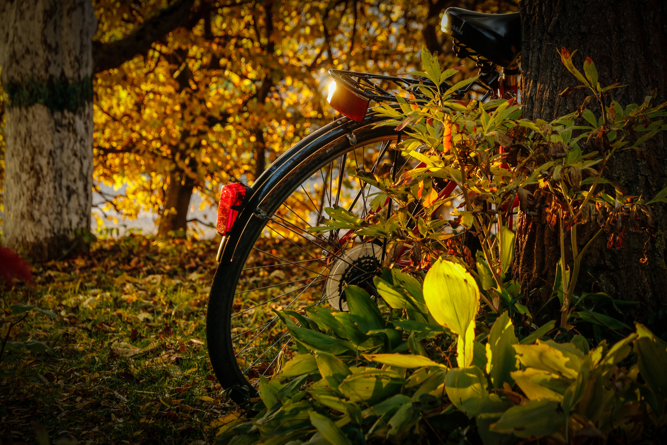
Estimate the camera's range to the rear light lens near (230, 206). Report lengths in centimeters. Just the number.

112.5

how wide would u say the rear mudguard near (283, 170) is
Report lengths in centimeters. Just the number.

6.3

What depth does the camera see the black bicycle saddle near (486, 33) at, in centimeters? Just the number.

124.6

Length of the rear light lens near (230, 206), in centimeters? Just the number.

11.8

